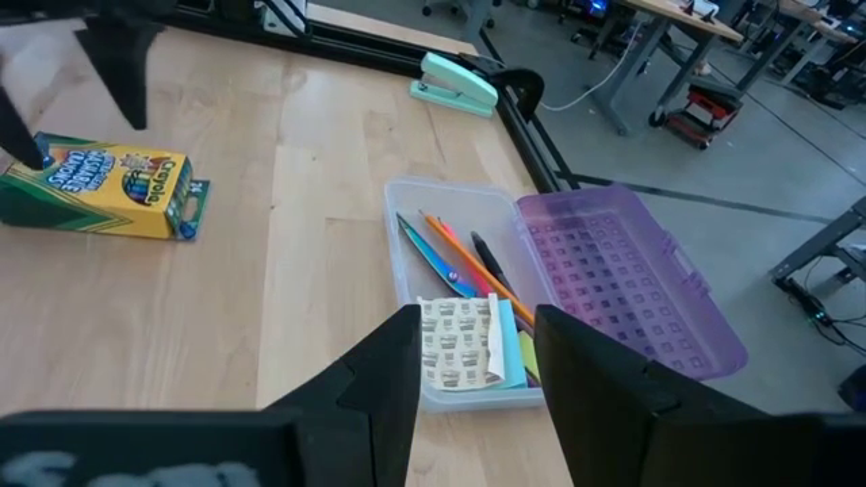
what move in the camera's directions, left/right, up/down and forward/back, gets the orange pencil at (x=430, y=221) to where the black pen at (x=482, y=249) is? right: 1.9 inches / down: 1.0 inches / back: 0.2 inches
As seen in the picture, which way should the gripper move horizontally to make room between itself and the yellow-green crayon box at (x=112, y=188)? right
